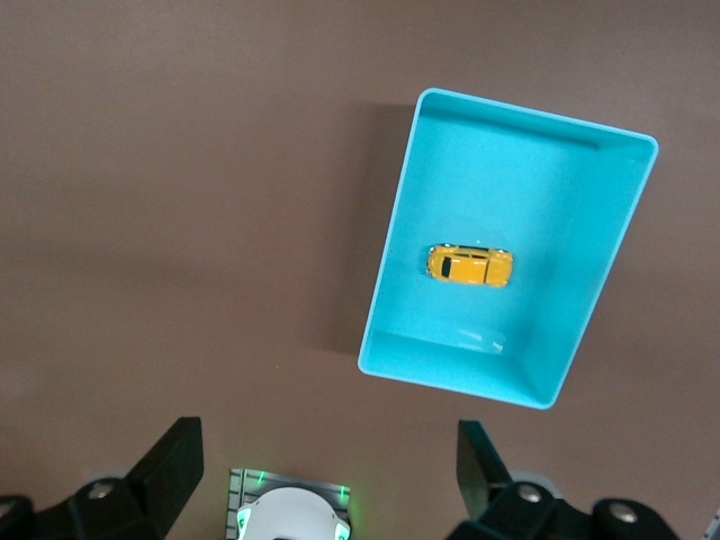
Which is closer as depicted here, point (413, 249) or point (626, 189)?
point (626, 189)

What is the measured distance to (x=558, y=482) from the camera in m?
0.669

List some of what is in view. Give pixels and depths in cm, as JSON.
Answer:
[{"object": "car", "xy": [469, 266], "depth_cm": 53.1}, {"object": "bin", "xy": [563, 370], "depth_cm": 49.7}]

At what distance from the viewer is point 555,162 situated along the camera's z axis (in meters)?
0.524

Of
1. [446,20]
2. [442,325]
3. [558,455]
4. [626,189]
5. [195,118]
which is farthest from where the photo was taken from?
[558,455]

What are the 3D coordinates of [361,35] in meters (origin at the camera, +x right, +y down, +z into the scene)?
(-0.001, -0.269, 0.493)

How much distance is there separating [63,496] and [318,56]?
80.8 centimetres

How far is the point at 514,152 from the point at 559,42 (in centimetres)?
12.7

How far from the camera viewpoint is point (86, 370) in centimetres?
64.8

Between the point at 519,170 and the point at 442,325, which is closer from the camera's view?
the point at 519,170

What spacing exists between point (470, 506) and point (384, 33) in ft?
1.634

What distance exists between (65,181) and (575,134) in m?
0.632

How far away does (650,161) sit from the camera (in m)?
0.423

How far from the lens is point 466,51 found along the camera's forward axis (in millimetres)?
493

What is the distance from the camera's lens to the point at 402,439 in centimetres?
65.9

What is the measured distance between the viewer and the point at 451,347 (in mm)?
606

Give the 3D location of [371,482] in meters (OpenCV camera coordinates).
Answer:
(0.014, 0.334, 0.687)

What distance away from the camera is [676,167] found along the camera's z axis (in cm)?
51.9
